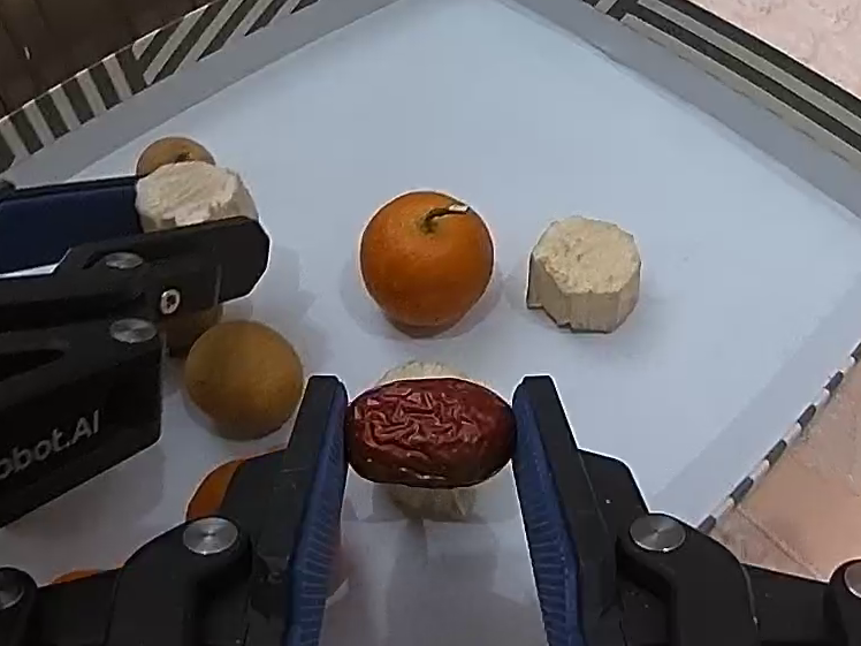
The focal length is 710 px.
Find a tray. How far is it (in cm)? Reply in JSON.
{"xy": [452, 48], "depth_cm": 25.8}
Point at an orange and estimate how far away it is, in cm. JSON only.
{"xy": [426, 247], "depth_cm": 16.1}
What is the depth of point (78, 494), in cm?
15.7
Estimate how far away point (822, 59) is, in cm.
23.7
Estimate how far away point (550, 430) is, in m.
0.103
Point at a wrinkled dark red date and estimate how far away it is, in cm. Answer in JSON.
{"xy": [440, 434], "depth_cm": 11.0}
